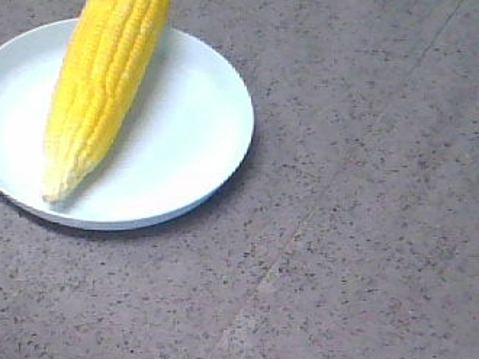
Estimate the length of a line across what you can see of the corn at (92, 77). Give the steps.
Physical size ≈ 4.7 cm
Opposite edges: (62, 65), (135, 94)
Size in pixels = √((135 - 62)² + (94 - 65)²) = 79 px
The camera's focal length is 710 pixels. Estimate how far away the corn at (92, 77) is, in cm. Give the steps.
Distance = focal length · physical size / size in pixels = 710 · 4.7 / 79 = 42.2 cm
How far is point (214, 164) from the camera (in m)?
0.442
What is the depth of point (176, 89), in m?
0.490
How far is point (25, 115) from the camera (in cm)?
46.5
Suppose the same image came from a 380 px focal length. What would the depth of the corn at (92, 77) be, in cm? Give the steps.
Distance = focal length · physical size / size in pixels = 380 · 4.7 / 79 = 22.6 cm
